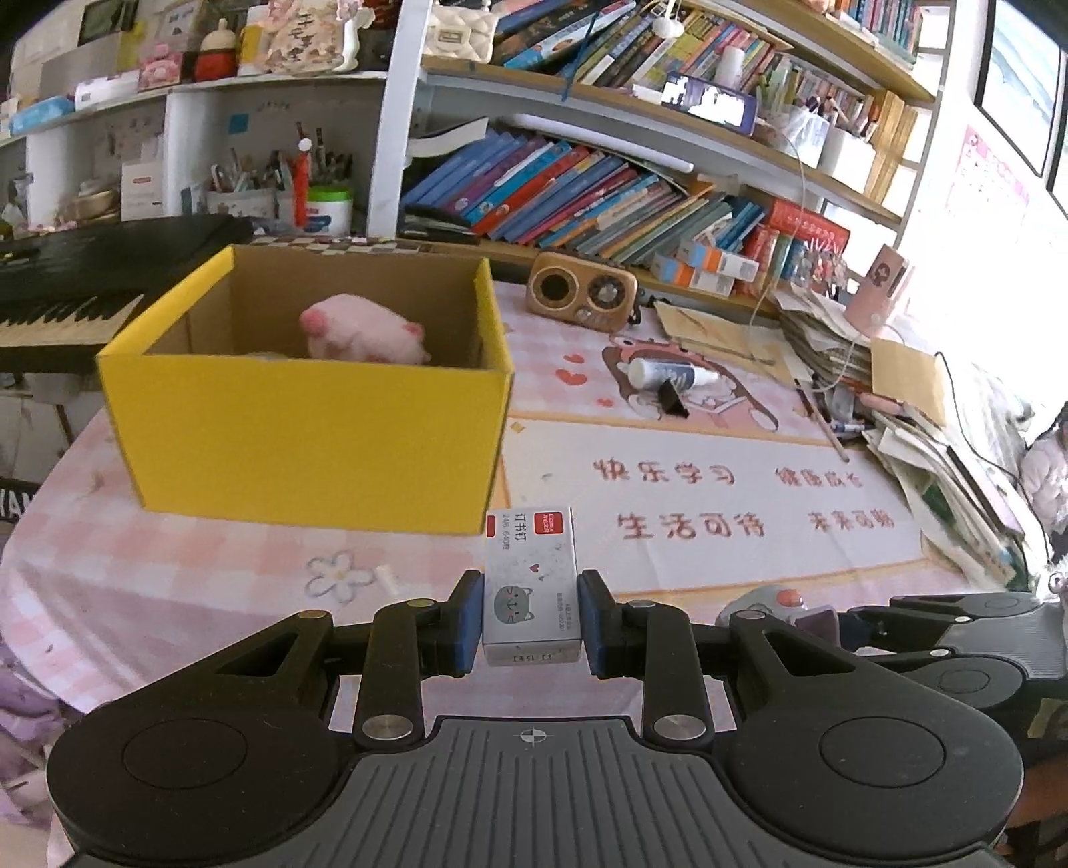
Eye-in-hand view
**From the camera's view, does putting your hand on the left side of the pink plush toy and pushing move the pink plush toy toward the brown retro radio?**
Yes

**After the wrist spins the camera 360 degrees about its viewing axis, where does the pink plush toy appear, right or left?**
Left

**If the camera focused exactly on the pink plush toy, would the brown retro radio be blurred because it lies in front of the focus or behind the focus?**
Behind the focus

